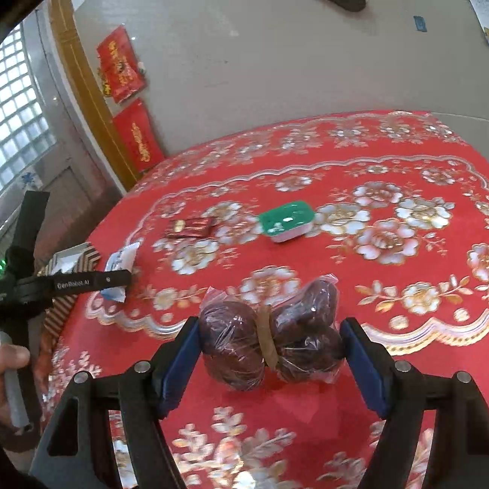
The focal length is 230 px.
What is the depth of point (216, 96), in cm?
52.7
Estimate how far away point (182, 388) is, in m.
0.07
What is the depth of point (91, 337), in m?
0.21
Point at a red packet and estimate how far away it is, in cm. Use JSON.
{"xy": [132, 123], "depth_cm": 60.2}
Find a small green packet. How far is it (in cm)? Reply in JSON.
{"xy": [286, 221], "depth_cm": 22.0}
